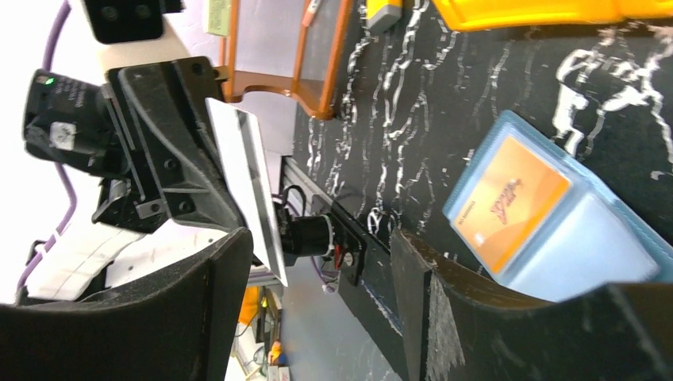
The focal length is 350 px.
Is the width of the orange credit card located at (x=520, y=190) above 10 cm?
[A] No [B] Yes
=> [A]
